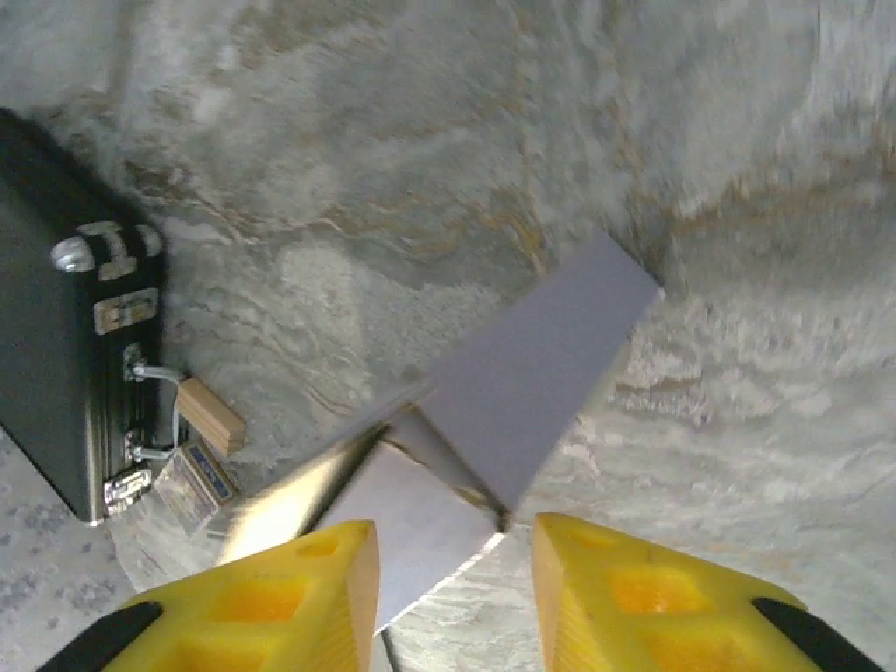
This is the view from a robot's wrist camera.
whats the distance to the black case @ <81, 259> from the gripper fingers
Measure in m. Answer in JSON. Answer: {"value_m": 0.334}
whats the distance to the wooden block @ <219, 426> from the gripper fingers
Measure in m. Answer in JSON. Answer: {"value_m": 0.340}
